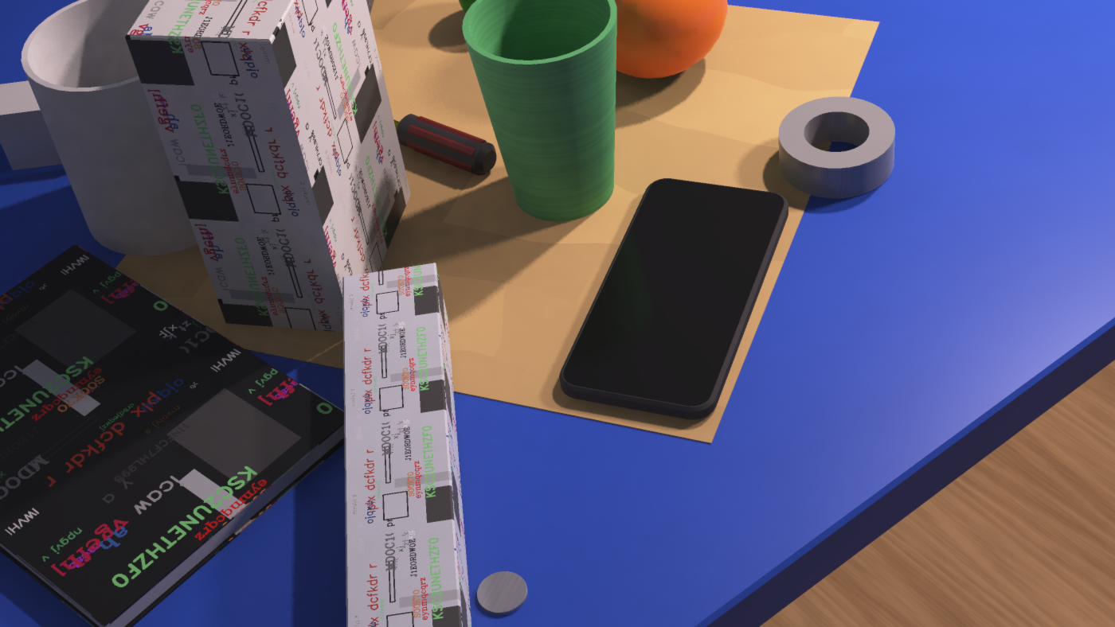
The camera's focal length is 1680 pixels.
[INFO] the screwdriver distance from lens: 86 cm
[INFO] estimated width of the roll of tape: 6 cm
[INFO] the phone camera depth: 77 cm
